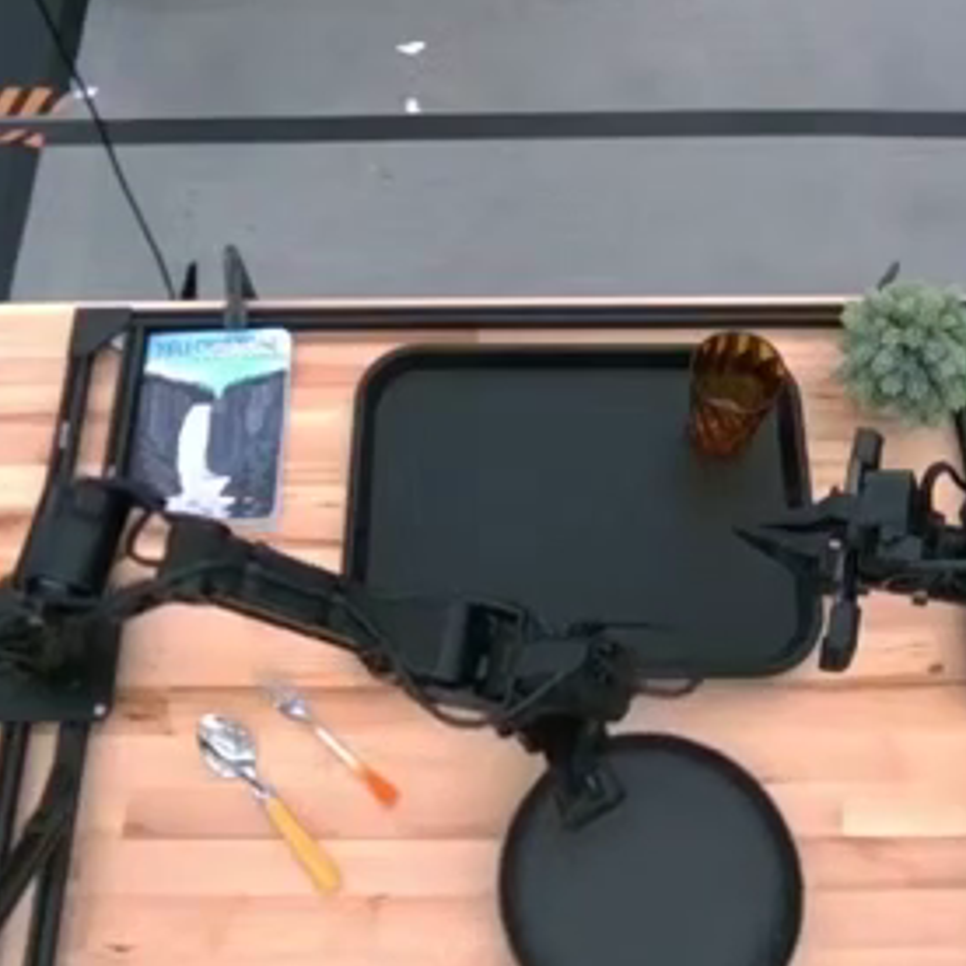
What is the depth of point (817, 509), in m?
0.816
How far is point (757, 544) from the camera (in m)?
0.833
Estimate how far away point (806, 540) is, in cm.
80.8
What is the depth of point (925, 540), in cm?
78.4
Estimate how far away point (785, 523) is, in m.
0.825
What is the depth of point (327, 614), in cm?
72.8
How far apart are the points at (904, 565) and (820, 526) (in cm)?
9.8
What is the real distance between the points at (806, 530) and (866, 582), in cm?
5.9
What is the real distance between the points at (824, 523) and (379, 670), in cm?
33.8
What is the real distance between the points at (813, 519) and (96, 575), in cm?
49.4
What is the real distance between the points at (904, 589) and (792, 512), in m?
0.096
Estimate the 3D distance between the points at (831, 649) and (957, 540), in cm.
12.1
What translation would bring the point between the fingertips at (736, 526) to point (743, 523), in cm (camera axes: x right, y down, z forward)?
0.4, -0.3, -0.4
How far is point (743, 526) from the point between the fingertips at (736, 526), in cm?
0.9
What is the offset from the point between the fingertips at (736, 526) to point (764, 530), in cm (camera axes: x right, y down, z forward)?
1.8, 0.2, -1.5
